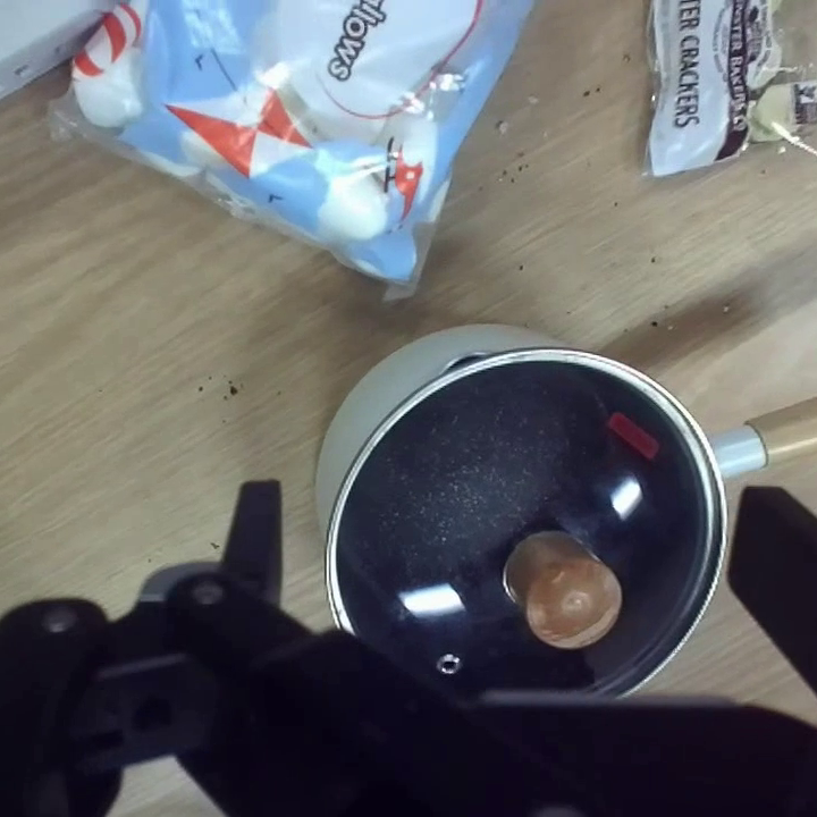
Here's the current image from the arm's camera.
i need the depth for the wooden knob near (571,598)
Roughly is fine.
Close to 29 cm.
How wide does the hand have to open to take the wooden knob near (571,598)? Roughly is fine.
About 3 cm.
